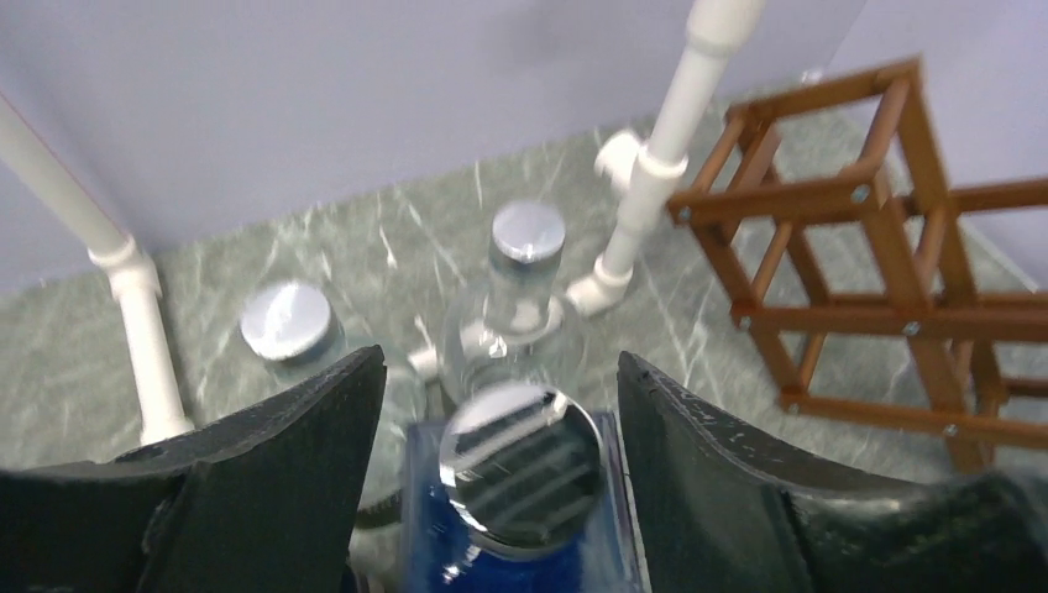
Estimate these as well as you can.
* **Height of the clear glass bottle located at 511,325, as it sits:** 0.24 m
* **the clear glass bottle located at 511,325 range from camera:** 0.29 m
